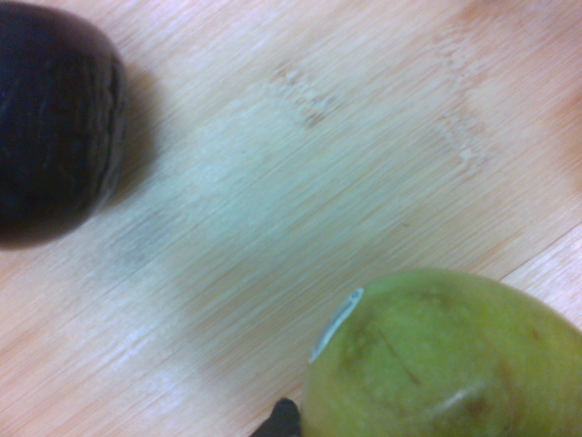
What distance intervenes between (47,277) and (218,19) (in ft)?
0.240

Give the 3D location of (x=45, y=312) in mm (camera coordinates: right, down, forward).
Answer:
(-59, 24, 134)

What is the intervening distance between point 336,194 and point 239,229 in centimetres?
2.5

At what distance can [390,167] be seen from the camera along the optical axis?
131 mm

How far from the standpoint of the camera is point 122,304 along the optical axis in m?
0.134

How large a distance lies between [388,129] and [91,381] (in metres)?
0.094

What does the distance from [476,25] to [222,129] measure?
0.210ft

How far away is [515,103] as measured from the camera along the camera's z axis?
0.429 feet

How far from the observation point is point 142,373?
13.5cm

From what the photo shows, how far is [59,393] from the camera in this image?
0.445 feet

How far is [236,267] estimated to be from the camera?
133 mm

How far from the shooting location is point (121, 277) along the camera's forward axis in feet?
0.438

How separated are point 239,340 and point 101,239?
4.1 centimetres

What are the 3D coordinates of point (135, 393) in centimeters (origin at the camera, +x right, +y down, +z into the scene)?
(-3.8, 4.4, 13.6)

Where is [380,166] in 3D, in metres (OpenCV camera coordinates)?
(0.021, -0.011, 0.131)

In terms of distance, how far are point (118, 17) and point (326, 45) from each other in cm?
4.9

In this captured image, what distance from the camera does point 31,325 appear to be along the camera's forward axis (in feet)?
0.439

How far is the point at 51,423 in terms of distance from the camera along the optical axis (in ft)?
0.448
